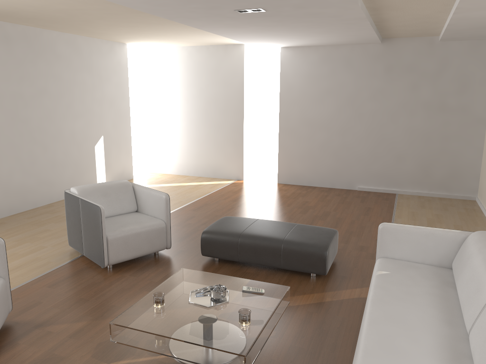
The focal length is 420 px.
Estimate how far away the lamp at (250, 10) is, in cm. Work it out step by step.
Edges: (237, 11), (264, 10)
Real size: about 28.1 cm
Size in the image = sqrt((264 - 237)^2 + (11 - 10)^2) = 27 px
Depth = focal length * real size / size in the image = 420 * 28.1 / 27 = 437.1 cm
